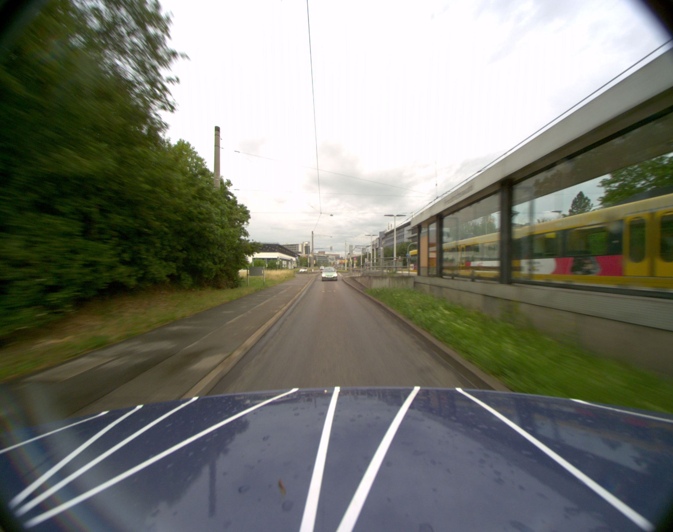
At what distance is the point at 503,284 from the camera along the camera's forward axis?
16.9ft

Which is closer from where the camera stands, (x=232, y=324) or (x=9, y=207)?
(x=9, y=207)

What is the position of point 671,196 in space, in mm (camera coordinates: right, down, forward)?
(9791, -2106, 6931)

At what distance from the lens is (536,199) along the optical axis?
604 cm

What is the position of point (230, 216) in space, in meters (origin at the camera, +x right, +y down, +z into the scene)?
(-6.07, -2.93, 13.30)

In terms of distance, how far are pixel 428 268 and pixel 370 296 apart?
2982mm

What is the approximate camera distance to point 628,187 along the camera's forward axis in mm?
23984

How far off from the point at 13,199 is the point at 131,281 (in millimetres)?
3611

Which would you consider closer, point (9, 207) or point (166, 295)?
point (9, 207)

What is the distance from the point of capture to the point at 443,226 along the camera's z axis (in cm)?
862

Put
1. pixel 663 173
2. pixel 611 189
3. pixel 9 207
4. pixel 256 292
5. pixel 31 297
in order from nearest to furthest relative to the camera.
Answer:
pixel 9 207, pixel 31 297, pixel 256 292, pixel 663 173, pixel 611 189

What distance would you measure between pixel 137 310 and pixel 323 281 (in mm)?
18833

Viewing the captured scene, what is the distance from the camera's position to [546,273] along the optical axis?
420 inches

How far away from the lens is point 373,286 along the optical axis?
12331mm

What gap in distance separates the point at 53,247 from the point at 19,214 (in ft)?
2.24

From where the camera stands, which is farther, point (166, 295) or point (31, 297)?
point (166, 295)

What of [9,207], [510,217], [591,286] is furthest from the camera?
[591,286]

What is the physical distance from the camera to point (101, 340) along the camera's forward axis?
4758 millimetres

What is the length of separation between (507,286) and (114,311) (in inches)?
393

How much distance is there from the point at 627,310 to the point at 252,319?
740 centimetres

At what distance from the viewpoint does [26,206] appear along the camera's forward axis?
139 inches

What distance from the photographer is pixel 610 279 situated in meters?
8.12

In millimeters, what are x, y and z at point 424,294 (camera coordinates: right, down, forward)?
(3658, 1106, 9995)
